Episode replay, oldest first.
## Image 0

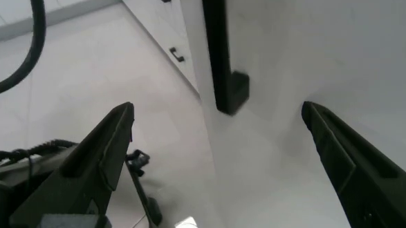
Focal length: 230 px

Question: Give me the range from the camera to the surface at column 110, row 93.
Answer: About 114.6 cm.

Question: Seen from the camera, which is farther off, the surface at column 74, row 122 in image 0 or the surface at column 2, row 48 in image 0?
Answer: The surface at column 2, row 48 in image 0 is more distant.

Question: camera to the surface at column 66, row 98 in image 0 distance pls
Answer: Looks like 116.4 cm.

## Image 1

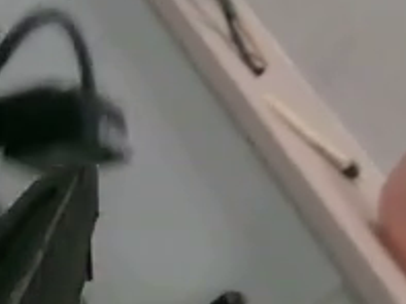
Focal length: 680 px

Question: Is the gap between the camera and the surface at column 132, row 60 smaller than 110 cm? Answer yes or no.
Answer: yes

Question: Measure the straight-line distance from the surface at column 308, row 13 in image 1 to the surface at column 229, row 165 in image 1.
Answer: Approximately 77.6 cm.

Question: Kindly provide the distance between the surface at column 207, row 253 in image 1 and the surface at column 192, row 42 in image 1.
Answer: It's about 18.3 cm.

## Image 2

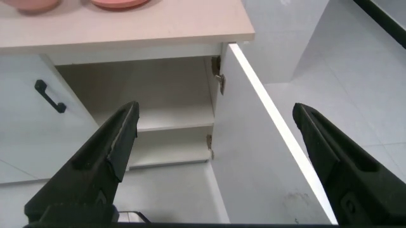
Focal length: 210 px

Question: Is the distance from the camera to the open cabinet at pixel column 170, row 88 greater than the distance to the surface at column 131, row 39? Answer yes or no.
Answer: yes

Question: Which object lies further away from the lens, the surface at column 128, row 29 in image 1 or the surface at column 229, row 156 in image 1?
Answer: I think the surface at column 128, row 29 in image 1.

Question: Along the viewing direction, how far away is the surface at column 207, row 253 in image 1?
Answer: Its depth is about 54.3 cm.

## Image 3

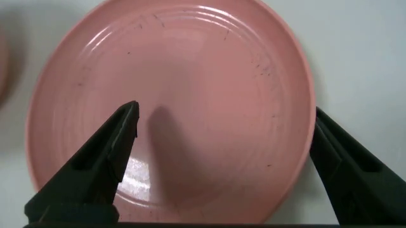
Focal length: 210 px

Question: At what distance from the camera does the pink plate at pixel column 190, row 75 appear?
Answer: It's 15.6 cm away.

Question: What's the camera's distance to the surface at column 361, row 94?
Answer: Close to 14.7 cm.

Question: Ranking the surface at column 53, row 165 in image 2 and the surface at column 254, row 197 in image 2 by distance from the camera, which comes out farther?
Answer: The surface at column 53, row 165 in image 2 is more distant.

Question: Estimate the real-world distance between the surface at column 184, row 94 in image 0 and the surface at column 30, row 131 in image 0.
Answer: roughly 74.2 cm

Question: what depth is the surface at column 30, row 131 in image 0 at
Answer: 104.6 cm.

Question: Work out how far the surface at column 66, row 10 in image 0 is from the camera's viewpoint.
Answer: Maybe 178.1 cm.

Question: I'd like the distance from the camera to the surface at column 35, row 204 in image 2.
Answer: 6.3 cm from the camera.

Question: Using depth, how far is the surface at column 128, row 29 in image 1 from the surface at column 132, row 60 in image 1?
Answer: I'd say 3.2 cm.

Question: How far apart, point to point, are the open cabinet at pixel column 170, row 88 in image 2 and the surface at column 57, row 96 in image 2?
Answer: That's roughly 39.6 cm.

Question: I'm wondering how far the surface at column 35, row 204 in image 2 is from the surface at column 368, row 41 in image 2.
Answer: Estimated: 218.4 cm.

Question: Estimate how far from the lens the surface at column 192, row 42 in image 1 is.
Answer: Depth: 59.3 cm.

